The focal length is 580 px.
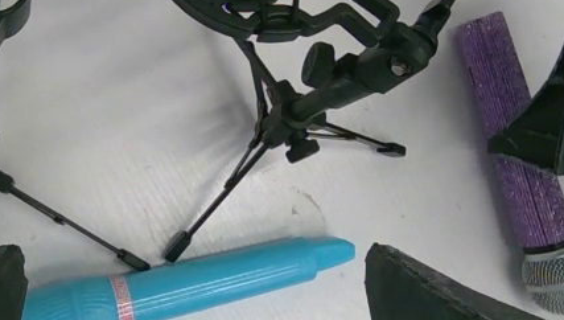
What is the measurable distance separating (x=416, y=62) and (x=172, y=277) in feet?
0.673

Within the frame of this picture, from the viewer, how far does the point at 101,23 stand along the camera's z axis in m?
0.395

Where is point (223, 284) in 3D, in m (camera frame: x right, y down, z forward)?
(-0.038, 0.080, 0.363)

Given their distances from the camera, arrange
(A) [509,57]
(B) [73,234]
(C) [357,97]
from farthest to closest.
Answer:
(A) [509,57]
(B) [73,234]
(C) [357,97]

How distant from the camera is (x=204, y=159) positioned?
0.409 metres

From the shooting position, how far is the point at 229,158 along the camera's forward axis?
0.416m

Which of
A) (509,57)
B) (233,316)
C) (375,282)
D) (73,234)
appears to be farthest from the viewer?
(509,57)

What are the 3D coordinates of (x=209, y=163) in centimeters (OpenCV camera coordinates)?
(-5.3, 0.3, 41.0)

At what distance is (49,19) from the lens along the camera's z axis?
15.06 inches

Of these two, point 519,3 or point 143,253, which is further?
point 519,3

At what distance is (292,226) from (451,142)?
15.4 centimetres

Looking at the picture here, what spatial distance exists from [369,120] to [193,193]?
15.2 cm

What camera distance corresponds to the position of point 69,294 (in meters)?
0.331

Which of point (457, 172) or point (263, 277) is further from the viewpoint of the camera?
point (457, 172)

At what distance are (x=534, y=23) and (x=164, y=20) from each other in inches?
12.77

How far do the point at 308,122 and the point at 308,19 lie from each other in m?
0.133

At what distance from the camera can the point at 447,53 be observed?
0.495 metres

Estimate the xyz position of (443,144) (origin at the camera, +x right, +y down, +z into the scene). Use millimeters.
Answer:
(127, -11, 483)

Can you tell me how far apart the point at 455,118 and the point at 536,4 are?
0.448 ft

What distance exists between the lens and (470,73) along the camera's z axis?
47.4 cm

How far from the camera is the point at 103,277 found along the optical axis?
35.2cm

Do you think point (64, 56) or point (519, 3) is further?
point (519, 3)

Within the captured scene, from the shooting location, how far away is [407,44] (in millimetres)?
240
